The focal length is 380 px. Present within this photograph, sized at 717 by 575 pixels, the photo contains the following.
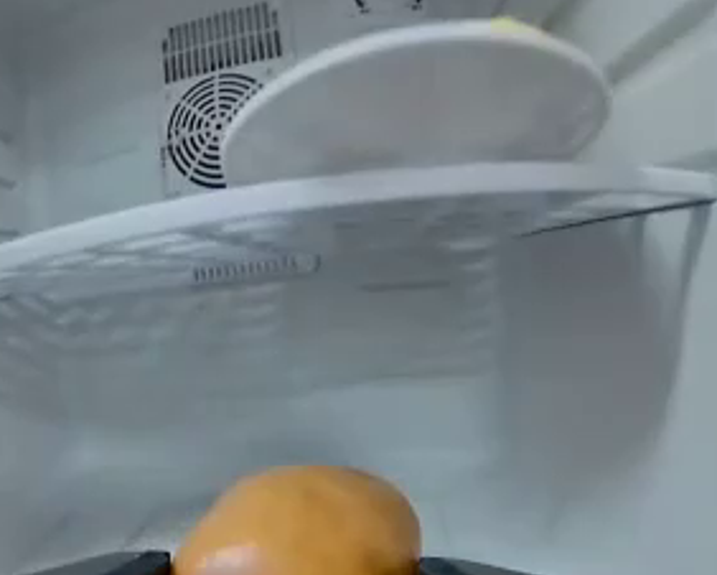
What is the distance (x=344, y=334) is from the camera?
25.6cm

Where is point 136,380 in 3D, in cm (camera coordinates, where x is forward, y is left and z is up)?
(25.7, 17.0, -6.6)

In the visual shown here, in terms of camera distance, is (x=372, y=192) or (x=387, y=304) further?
(x=387, y=304)

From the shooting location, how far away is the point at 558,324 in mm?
171

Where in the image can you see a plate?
(415, 97)

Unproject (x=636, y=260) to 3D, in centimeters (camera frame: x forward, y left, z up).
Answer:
(11.8, -9.1, 1.2)

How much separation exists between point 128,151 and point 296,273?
0.154 meters

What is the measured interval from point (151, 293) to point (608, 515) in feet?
0.971

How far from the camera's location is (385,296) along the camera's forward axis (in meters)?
0.257

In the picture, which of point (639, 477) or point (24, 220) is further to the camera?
point (24, 220)

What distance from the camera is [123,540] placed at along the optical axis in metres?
0.163

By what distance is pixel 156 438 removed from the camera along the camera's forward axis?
25.2 cm

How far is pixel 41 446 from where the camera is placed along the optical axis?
214mm

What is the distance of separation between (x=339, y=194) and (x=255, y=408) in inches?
8.16

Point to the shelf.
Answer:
[237,230]

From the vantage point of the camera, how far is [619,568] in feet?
0.336

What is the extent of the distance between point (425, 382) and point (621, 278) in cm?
15.0

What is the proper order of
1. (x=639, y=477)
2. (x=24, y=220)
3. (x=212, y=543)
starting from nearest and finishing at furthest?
(x=212, y=543) → (x=639, y=477) → (x=24, y=220)

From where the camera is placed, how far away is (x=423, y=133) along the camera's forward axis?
0.085 m
